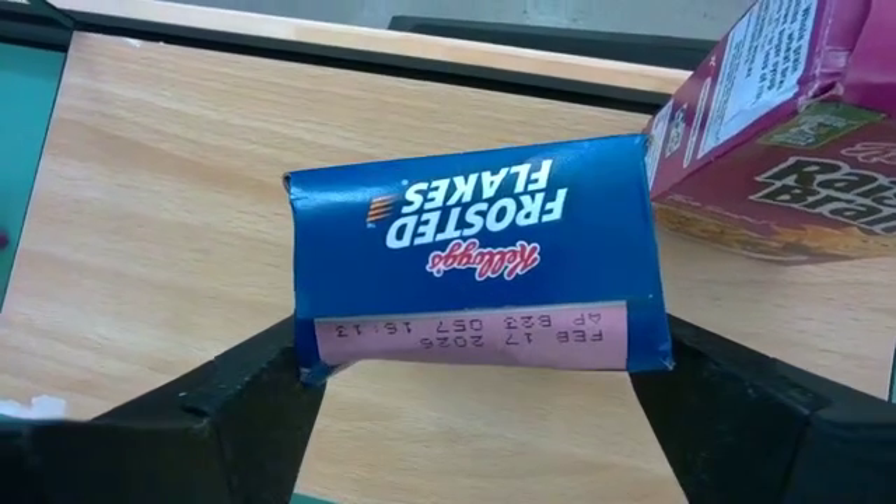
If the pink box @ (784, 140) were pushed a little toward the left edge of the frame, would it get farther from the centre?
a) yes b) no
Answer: b
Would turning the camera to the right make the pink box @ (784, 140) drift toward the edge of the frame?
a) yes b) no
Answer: b
